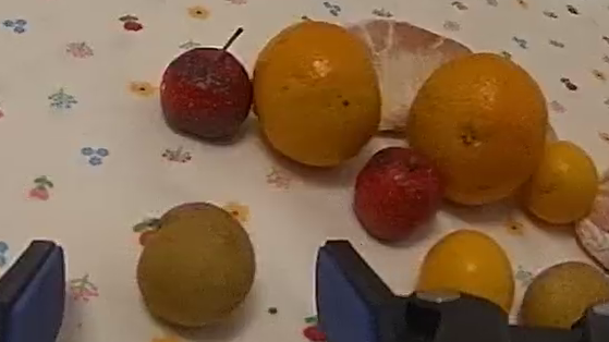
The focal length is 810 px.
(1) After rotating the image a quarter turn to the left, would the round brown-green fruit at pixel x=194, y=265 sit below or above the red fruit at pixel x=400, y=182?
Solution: Below
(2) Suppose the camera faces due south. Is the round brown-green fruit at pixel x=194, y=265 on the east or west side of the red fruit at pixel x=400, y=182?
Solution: East
